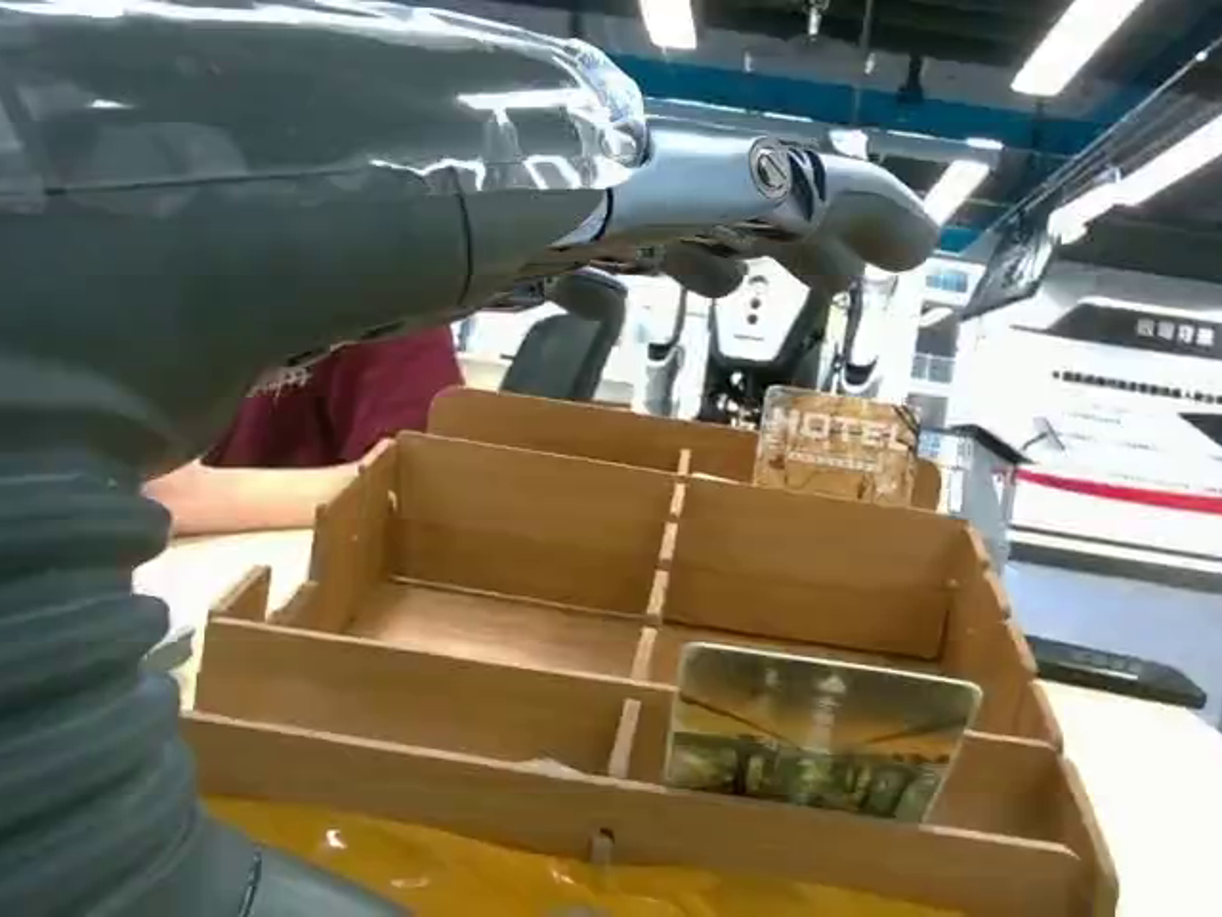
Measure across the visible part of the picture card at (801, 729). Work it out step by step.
True size ≈ 4.5 cm
Opposite edges: (673, 711), (953, 752)
Apparent size = √((953 − 673)² + (752 − 711)²) = 283 px
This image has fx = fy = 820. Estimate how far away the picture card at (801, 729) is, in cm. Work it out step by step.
Distance = focal length × true size ÷ apparent size = 820 × 4.5 ÷ 283 = 13.0 cm
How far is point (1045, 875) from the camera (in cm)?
13.4
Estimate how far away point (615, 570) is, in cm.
24.2
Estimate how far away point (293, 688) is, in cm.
15.8
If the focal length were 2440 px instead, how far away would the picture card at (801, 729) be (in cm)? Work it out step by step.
Distance = focal length × true size ÷ apparent size = 2440 × 4.5 ÷ 283 = 38.8 cm
